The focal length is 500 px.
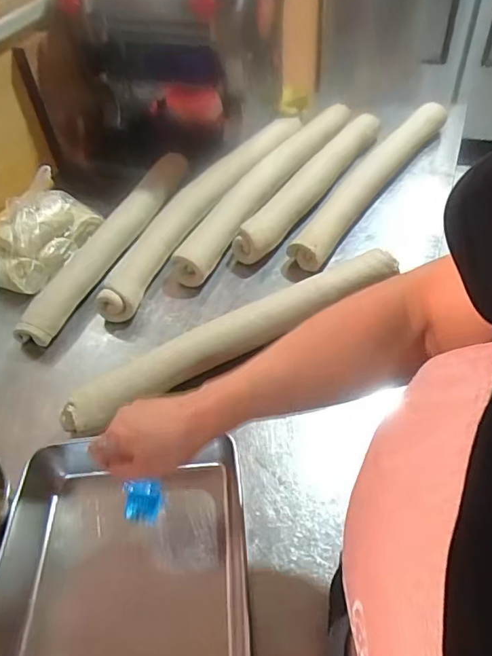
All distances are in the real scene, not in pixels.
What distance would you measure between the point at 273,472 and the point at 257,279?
13.56 inches

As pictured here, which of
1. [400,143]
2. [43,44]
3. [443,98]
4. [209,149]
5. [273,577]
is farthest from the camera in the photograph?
[443,98]

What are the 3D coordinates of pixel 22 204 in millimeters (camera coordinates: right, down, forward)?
(-354, -194, 782)

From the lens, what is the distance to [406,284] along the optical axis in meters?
0.377

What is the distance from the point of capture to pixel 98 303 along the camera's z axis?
74.6 centimetres

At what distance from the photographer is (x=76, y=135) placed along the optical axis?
99.2cm

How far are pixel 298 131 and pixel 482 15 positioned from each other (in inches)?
61.74

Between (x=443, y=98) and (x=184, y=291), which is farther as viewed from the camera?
(x=443, y=98)

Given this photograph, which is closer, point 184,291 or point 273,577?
point 273,577

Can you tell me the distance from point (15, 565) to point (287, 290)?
473 millimetres

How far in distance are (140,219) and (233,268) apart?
0.191 meters

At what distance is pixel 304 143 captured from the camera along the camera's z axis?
108.6 cm

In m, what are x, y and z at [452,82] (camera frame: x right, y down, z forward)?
(0.913, -1.083, 2.260)

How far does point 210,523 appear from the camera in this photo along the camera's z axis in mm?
543

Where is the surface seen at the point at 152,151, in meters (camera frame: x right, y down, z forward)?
(-0.246, -0.462, 1.313)

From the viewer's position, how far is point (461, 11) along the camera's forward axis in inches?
81.07

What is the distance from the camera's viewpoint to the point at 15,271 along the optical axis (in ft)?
2.512

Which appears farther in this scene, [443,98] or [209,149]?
[443,98]

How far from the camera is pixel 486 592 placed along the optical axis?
0.549 ft

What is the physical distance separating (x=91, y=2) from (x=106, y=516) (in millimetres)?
843

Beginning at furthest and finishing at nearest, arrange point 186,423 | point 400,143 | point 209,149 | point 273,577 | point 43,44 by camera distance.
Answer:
point 209,149, point 400,143, point 43,44, point 273,577, point 186,423

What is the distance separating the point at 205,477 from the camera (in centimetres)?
56.9

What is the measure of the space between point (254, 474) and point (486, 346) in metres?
0.414
